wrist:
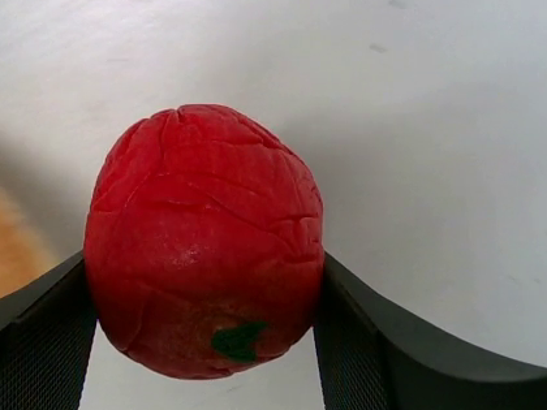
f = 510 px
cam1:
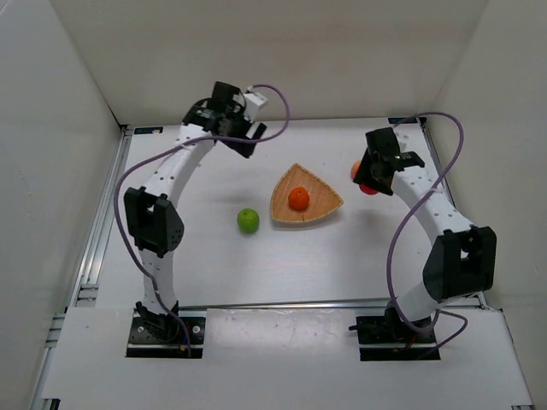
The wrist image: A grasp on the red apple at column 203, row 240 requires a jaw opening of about 57 mm.
